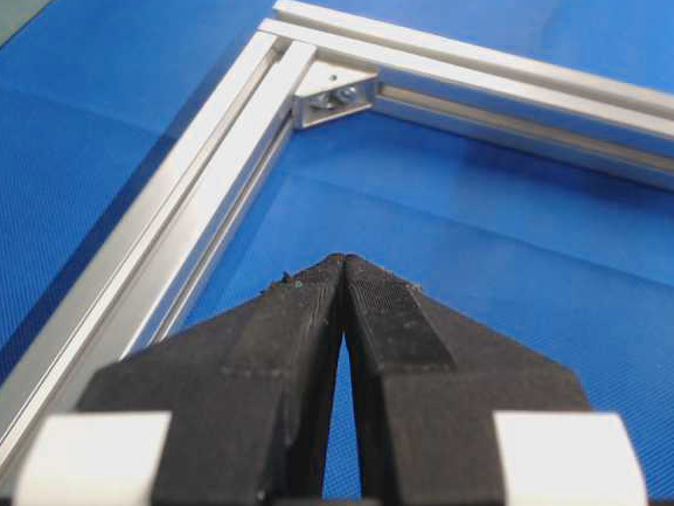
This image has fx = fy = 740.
the corner bracket at 334,91 observed depth: 32.9 centimeters
true distance the surface at 401,304 to the corner bracket at 334,91: 23.5 centimeters
the surface at 401,304 z distance from camera: 10.8 centimeters
